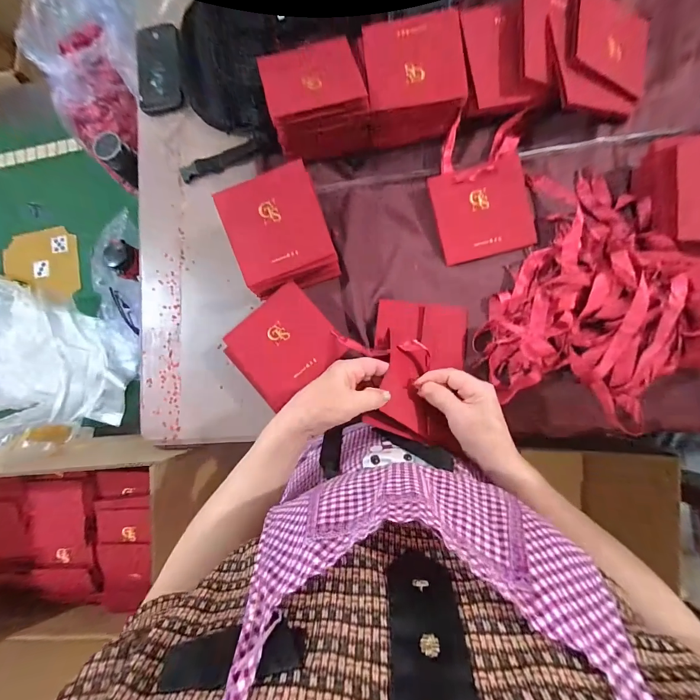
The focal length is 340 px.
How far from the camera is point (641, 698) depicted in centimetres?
15.3

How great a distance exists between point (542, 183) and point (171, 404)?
69.3cm

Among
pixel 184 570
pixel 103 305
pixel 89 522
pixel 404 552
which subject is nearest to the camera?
pixel 404 552

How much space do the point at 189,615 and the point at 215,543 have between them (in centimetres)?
10.3

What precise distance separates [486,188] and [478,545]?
0.504 meters

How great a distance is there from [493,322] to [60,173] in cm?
130.8

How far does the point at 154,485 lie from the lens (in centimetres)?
51.0

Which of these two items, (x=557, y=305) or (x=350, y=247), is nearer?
(x=557, y=305)

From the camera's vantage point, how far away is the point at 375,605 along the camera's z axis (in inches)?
7.39

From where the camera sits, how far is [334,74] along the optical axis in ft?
1.608

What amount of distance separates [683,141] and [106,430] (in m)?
1.218

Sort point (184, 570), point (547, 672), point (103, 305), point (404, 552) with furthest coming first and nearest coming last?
point (103, 305) → point (184, 570) → point (404, 552) → point (547, 672)

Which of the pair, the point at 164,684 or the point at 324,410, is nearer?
the point at 164,684

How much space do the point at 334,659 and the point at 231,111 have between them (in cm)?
72.4

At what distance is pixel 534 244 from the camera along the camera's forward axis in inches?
20.53

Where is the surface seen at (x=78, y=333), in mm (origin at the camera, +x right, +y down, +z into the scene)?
(-628, -38, 786)

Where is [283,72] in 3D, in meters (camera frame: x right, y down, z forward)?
(-0.096, -0.400, 0.490)

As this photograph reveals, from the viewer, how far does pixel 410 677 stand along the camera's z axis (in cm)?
15.9

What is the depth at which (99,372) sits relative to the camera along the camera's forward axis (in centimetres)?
82.7

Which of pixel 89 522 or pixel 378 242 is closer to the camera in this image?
pixel 378 242

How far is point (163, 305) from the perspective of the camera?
1.941ft

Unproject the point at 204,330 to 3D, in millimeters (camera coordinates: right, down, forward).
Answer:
(-253, -33, 591)

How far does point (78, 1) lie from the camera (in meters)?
0.673
